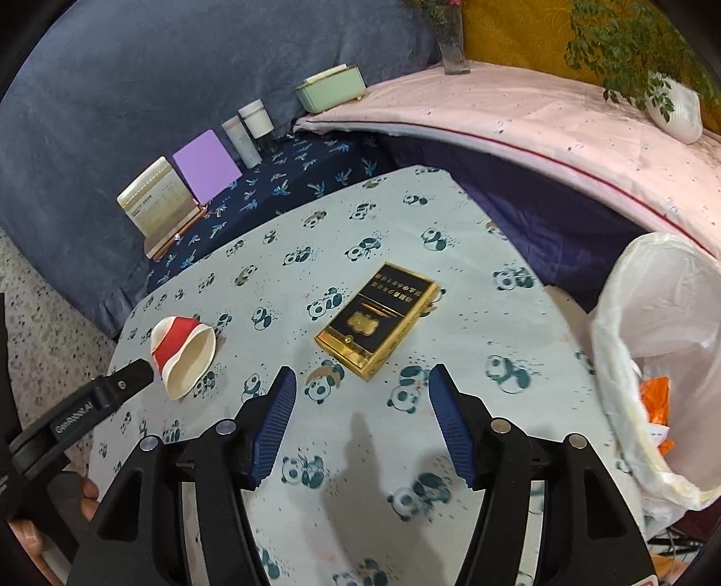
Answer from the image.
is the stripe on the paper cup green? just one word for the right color red
Can you tell how far the mint green box near (331, 87) is from the camera? 631 millimetres.
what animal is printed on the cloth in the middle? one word panda
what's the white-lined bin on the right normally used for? holding trash
